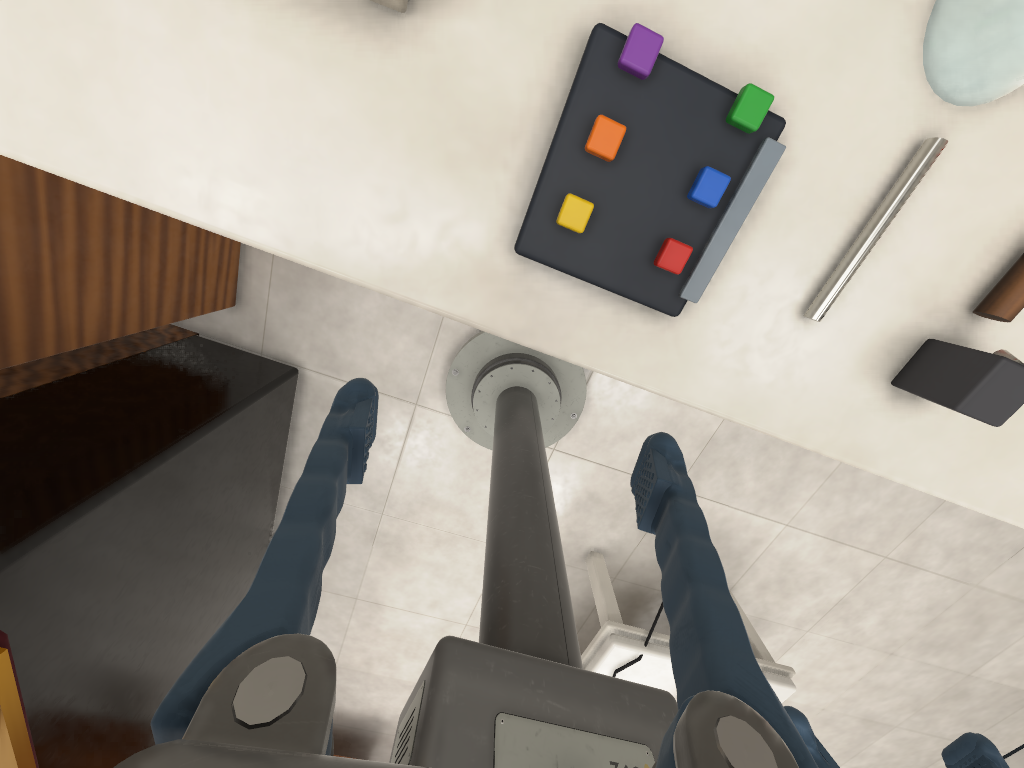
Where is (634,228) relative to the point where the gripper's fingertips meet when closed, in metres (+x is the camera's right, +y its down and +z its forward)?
(0.113, -0.167, 0.155)

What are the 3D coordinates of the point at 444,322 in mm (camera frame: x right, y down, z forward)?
(-246, -225, 1317)

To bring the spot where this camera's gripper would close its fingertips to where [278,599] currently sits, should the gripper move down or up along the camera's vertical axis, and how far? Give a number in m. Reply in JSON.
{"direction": "down", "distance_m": 0.017}

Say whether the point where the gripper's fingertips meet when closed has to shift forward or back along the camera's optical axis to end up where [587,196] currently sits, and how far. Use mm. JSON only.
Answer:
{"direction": "forward", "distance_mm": 145}

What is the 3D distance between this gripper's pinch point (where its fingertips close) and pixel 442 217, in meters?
0.26

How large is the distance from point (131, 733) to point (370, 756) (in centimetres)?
205.9

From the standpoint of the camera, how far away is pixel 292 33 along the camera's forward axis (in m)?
0.29

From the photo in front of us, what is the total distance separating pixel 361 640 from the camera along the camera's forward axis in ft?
6.57

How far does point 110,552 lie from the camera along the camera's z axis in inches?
30.22

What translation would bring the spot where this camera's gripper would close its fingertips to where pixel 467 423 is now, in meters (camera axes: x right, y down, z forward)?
(-0.175, 0.132, 1.253)

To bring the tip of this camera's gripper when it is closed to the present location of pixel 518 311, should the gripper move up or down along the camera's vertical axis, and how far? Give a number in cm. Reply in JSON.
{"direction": "up", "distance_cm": 10.1}

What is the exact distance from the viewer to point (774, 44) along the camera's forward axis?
30.0 centimetres

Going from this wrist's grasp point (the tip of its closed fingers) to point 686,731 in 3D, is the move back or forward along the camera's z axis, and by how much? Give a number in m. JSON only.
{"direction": "back", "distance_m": 0.114}

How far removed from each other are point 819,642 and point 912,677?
0.76m

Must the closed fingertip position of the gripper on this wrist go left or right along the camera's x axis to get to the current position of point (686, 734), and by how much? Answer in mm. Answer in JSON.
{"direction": "right", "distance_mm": 30}

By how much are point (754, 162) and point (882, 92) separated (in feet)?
0.44

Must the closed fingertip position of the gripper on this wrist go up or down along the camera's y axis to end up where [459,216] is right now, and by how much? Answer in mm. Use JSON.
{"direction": "up", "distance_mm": 186}

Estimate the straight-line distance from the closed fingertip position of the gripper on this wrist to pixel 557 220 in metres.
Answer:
0.23

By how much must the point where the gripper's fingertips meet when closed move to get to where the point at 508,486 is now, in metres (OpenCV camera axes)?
(-0.007, 0.196, 0.600)

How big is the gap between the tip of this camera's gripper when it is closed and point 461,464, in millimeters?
1436
